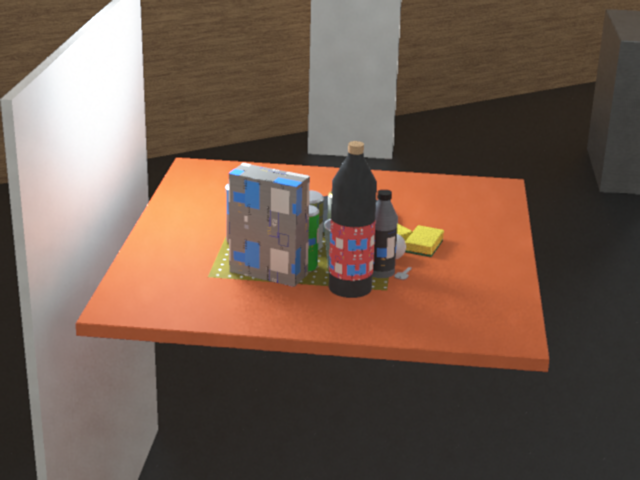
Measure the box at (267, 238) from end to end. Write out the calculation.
Actual size ~ 22.9 cm
Edges: (266, 279), (269, 168)
Size in pixels = sqrt((269 - 266)**2 + (279 - 168)**2) = 111 px
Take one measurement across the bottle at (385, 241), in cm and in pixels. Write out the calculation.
Actual size ~ 18.8 cm
Edges: (383, 277), (388, 190)
Size in pixels = sqrt((388 - 383)**2 + (277 - 190)**2) = 87 px
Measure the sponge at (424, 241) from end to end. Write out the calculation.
Actual size ~ 7.2 cm
Edges: (408, 238), (440, 244)
Size in pixels = sqrt((440 - 408)**2 + (244 - 238)**2) = 33 px
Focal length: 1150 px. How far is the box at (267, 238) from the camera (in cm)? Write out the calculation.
Distance = focal length * actual size / size in pixels = 1150 * 22.9 / 111 = 237.3 cm
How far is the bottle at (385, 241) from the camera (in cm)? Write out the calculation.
Distance = focal length * actual size / size in pixels = 1150 * 18.8 / 87 = 248.5 cm
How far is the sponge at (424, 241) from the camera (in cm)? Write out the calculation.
Distance = focal length * actual size / size in pixels = 1150 * 7.2 / 33 = 250.9 cm
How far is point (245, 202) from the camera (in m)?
2.308
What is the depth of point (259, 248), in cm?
233.8
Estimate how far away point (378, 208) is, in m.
2.334
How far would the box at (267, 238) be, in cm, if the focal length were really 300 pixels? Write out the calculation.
Distance = focal length * actual size / size in pixels = 300 * 22.9 / 111 = 61.9 cm
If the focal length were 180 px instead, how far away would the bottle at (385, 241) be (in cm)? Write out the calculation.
Distance = focal length * actual size / size in pixels = 180 * 18.8 / 87 = 38.9 cm
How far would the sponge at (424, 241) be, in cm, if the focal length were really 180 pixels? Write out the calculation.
Distance = focal length * actual size / size in pixels = 180 * 7.2 / 33 = 39.3 cm
